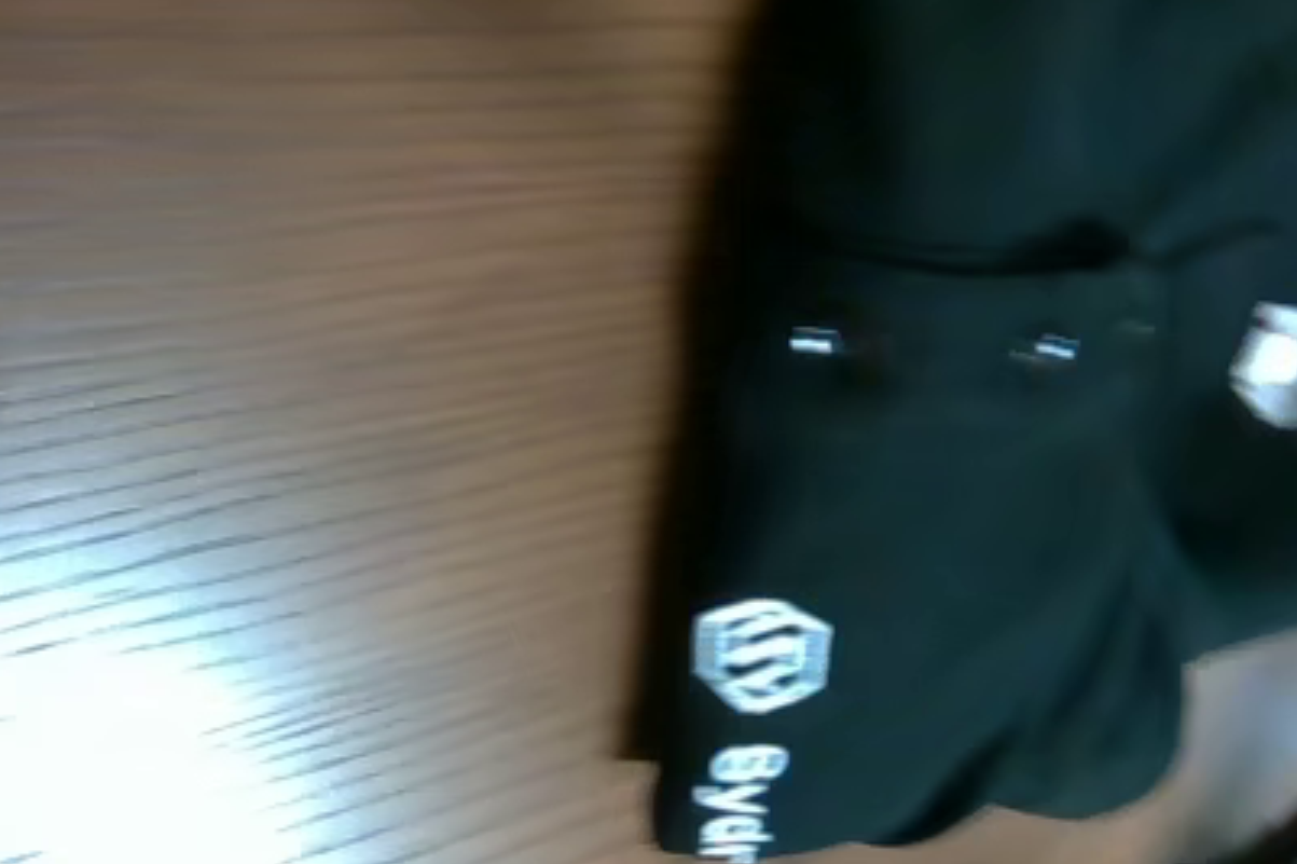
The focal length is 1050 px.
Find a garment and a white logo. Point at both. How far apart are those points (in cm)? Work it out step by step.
Garment: at (1068, 166), depth ≈ 17.7 cm
White logo: at (764, 645), depth ≈ 18.9 cm
Offset across the image ≈ 9.6 cm
Depth offset = 18.9 - 17.7 = 1.2 cm
Distance = sqrt(offset across the image^2 + depth offset^2) = sqrt(9.6^2 + 1.2^2) = 9.7 cm
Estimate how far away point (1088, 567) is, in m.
0.22
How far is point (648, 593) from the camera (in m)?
0.21
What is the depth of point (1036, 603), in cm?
21.3
